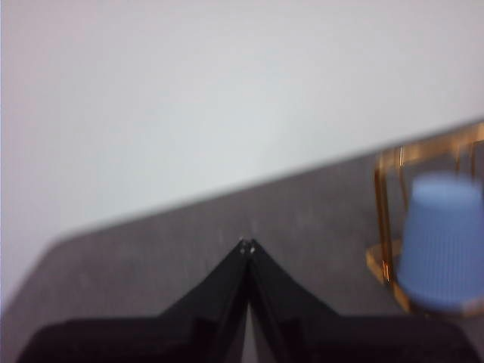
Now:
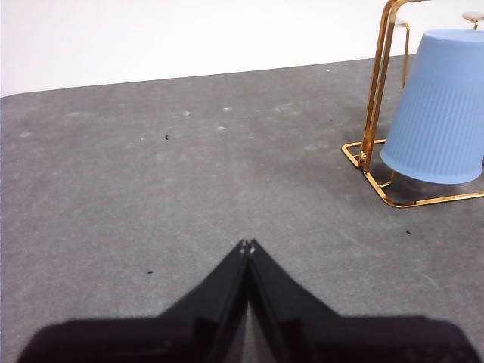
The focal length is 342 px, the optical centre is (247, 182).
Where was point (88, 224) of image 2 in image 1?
out of view
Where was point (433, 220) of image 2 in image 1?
hidden
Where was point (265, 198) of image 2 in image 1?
hidden
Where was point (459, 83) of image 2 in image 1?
[447, 233]
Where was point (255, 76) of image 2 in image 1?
[272, 183]
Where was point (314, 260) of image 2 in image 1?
out of view
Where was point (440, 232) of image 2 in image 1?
hidden
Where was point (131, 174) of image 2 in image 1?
hidden
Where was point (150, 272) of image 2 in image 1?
out of view
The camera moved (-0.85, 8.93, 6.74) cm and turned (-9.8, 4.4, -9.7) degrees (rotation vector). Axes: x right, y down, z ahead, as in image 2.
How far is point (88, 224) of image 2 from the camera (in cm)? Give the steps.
Match in image 1: out of view, so can't triangulate
Estimated depth ≈ 32.2 cm
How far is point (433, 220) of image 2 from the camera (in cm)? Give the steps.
Match in image 1: hidden, so can't triangulate
Estimated depth ≈ 30.5 cm
